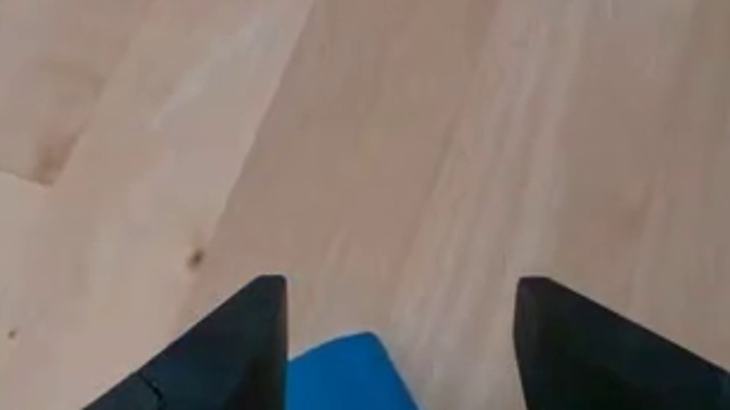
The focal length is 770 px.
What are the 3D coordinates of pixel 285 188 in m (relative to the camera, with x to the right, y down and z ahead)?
(-0.020, -0.004, 0.186)

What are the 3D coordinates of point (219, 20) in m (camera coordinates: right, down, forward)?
(-0.040, -0.050, 0.206)

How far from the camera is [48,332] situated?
17.9cm

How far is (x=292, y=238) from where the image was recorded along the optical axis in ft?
0.594

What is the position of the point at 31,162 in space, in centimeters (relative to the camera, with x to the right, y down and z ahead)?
(-8.8, -1.1, 19.8)

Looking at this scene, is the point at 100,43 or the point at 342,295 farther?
the point at 100,43

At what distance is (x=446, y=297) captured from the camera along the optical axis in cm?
17.2

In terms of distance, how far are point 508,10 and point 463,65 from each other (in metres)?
0.019

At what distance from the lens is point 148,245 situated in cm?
18.5

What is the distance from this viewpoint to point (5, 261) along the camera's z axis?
18.8 cm

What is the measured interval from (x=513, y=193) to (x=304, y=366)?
64 millimetres

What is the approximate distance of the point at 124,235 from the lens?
186 millimetres

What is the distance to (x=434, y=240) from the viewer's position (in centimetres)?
17.7

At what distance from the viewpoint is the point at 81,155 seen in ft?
0.643

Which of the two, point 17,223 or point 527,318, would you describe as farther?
point 17,223

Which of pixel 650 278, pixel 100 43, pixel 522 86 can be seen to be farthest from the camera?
pixel 100 43

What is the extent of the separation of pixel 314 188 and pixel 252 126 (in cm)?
2.4

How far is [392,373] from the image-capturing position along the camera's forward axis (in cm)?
15.6

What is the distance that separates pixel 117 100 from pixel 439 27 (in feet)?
0.285

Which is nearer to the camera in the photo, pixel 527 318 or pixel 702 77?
pixel 527 318

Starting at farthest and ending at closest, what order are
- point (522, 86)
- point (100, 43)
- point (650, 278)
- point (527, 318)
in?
point (100, 43)
point (522, 86)
point (650, 278)
point (527, 318)

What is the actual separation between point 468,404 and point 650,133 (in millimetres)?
75

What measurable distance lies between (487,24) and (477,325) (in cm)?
7.7
